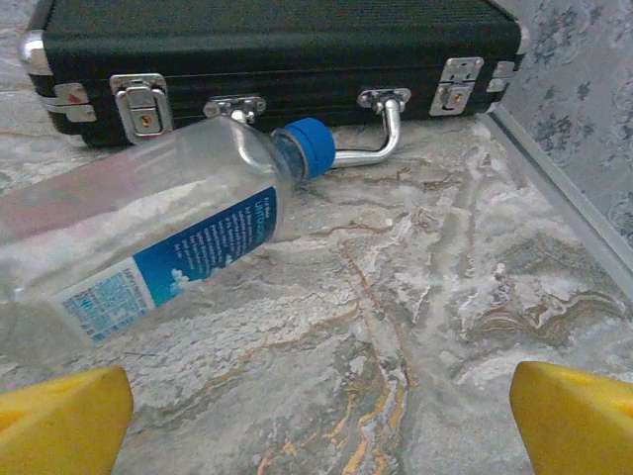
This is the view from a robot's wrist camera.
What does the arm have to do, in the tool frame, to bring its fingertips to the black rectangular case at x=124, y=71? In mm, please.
100 mm left, 65 mm up, 145 mm forward.
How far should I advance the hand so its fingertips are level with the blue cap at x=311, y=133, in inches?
About 5 in.
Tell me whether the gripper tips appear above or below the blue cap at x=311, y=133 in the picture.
Below.
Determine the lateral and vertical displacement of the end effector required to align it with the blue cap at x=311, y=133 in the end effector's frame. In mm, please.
4 mm left, 36 mm up.
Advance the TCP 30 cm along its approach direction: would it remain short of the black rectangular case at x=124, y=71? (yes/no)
No.
